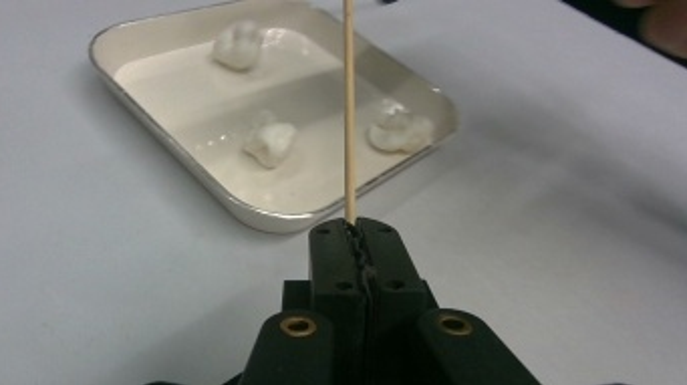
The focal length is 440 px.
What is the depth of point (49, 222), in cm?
16.5
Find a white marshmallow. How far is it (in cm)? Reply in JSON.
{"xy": [238, 41], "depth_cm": 25.5}
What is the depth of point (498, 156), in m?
0.26
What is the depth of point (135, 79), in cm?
22.4
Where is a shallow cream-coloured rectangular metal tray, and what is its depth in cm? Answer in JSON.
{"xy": [196, 101], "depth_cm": 22.4}
